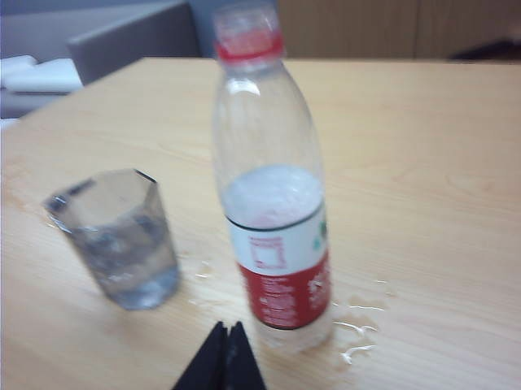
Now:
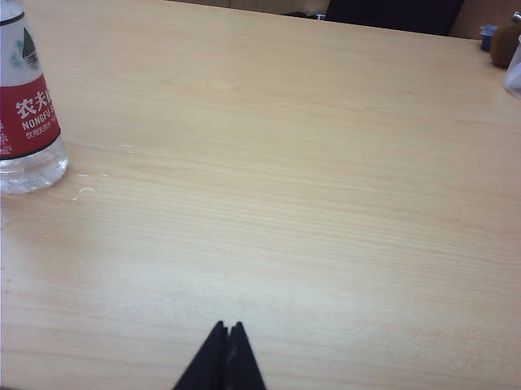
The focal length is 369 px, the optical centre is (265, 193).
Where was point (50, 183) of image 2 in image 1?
[319, 341]
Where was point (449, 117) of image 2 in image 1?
out of view
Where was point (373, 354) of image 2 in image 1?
out of view
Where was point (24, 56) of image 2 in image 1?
[322, 235]
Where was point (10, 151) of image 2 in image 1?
[295, 323]
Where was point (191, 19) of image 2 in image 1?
[403, 87]
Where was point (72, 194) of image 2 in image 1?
[343, 359]
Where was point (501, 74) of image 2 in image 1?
out of view
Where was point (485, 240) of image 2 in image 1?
out of view
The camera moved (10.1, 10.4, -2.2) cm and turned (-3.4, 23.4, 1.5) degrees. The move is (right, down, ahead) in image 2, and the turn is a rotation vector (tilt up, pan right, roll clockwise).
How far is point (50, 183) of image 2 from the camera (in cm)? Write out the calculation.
In image 1: (319, 341)
Lens distortion: small
Without the rotation = (319, 341) rotated by (3.4, -23.4, -1.5) degrees = (170, 319)
Disparity in y = 319 - 183 = 136 px
Pixels from centre = 319 - 193 = 126 px
Depth = (focal length * move down - pixels from centre * move ahead) / disparity = (369 * 10.4 - 126 * (-2.2)) / 136 = (3837.6 - (-277.2)) / 136 = 4114.8 / 136 = 30.3 cm
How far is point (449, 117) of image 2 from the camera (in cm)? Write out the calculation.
In image 1: out of view, so can't triangulate
Depth by eye ~ 49.0 cm
